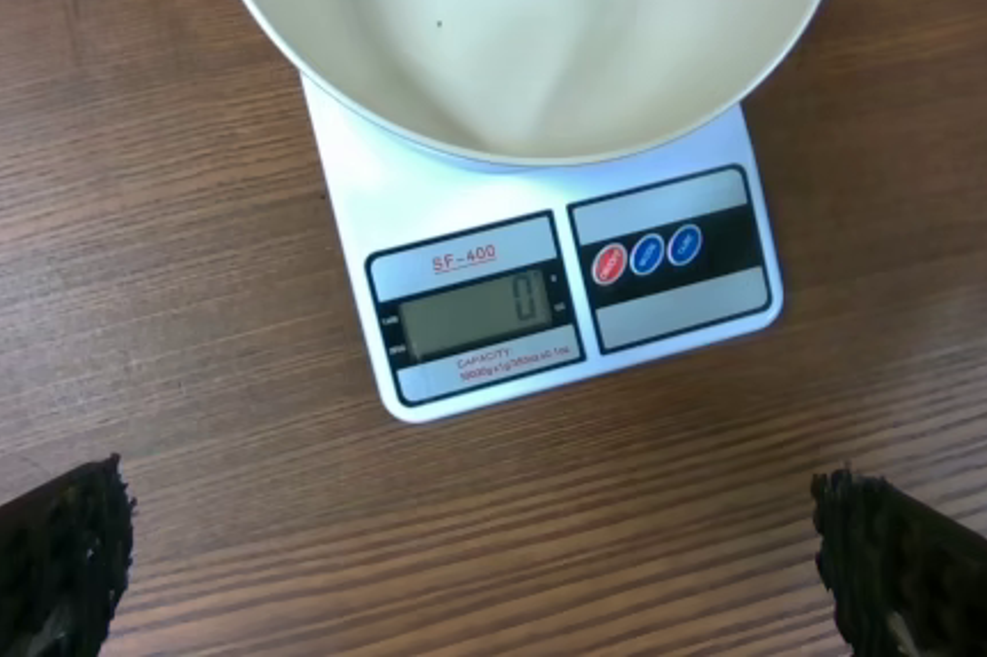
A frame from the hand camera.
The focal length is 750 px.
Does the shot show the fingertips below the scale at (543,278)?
Yes.
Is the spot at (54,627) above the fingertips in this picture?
No.
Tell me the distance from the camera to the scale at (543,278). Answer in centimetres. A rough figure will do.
The depth of the scale is 26 centimeters.
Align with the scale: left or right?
Relative to my fingers, the scale is on my right.
